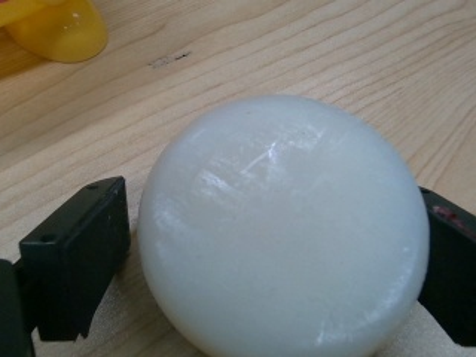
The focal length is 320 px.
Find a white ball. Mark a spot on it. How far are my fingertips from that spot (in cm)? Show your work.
Where the fingertips would meet: pixel (249, 197), depth: about 11.2 cm
White ball: pixel (281, 223), depth: about 6.3 cm
Forward = object depth - fingertip depth = 6.3 - 11.2 = -4.9 cm
Right of the fingertips: about 0.2 cm
Down from the fingertips: about 0.2 cm
Distance = sqrt(forward^2 + right^2 + down^2) = sqrt((-4.9)^2 + 0.2^2 + 0.2^2) = 4.9 cm
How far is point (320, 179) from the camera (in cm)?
6.6
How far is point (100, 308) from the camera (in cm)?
9.2
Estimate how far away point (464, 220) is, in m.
0.067
